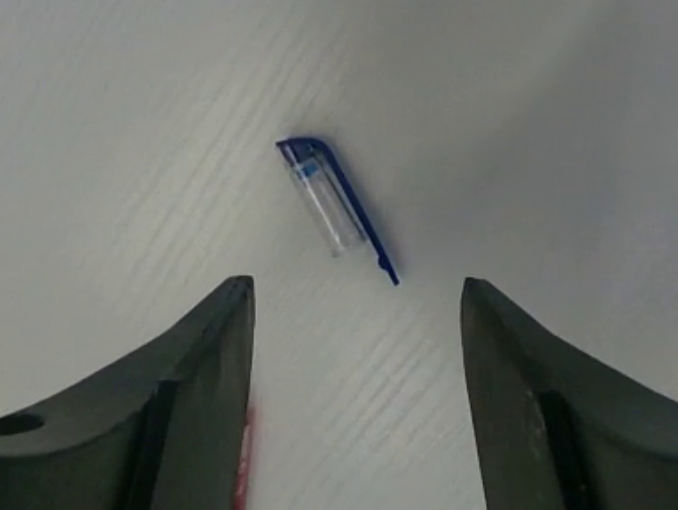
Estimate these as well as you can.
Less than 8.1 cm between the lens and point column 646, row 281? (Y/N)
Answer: N.
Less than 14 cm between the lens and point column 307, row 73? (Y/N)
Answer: N.
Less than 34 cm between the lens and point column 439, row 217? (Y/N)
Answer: Y.
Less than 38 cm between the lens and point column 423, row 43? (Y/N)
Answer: Y.
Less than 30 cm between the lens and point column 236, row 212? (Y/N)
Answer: Y.
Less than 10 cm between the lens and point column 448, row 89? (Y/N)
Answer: N.
